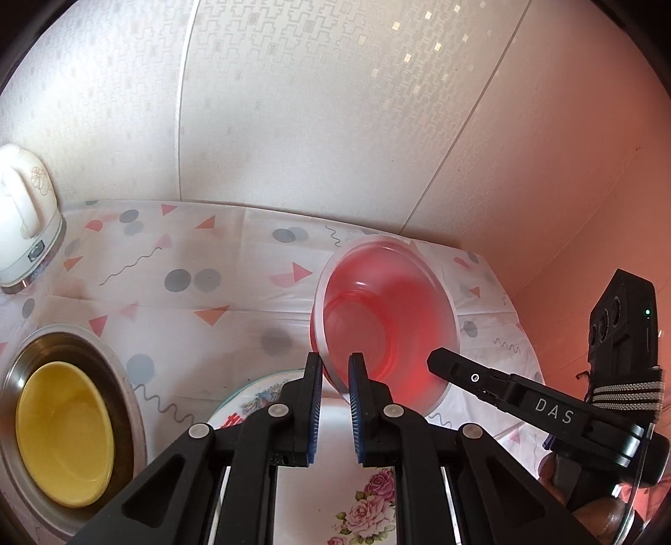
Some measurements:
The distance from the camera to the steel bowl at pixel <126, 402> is 4.6 in.
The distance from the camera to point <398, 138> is 12.3 in.
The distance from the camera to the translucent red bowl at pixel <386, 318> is 7.8 in.
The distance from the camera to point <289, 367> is 8.9 in.
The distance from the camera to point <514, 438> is 9.6 in.
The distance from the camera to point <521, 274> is 29.4 in.
